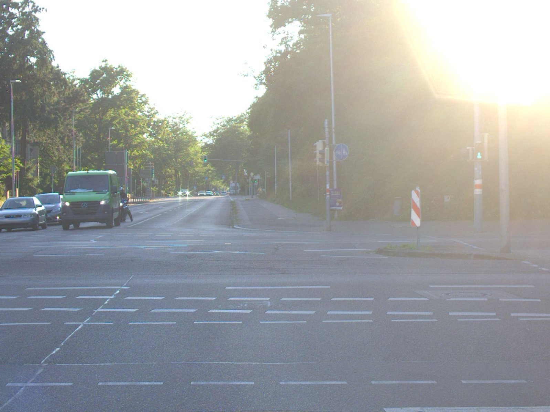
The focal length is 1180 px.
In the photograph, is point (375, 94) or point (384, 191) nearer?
point (384, 191)

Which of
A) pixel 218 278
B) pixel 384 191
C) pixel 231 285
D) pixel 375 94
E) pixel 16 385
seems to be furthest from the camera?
pixel 375 94

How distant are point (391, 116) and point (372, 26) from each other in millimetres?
3828

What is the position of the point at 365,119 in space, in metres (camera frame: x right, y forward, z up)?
(3.81, 49.66, 3.61)

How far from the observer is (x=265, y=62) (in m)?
53.5

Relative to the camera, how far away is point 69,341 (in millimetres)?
11637

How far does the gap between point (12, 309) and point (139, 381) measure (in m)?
5.98

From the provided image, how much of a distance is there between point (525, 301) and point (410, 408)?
7381 millimetres

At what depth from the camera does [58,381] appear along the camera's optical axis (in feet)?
30.2

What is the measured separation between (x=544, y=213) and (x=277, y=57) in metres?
15.9

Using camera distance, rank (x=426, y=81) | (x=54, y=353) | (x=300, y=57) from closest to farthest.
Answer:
(x=54, y=353), (x=426, y=81), (x=300, y=57)

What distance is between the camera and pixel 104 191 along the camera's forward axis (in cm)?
4638

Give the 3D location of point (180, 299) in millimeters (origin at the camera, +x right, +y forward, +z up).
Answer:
(-1268, 15891, -1262)

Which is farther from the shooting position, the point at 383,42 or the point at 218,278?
the point at 383,42

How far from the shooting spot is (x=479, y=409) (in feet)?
26.6

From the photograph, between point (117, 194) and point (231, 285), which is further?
point (117, 194)

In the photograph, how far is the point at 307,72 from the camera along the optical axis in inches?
2191

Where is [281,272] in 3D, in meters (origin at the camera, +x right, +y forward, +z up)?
(0.11, 20.51, -1.15)

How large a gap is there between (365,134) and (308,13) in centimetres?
820

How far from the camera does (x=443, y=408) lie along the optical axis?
8120 millimetres

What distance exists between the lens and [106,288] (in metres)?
17.5

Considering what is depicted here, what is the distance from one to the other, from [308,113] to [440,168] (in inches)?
478

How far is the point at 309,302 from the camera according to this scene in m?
15.4
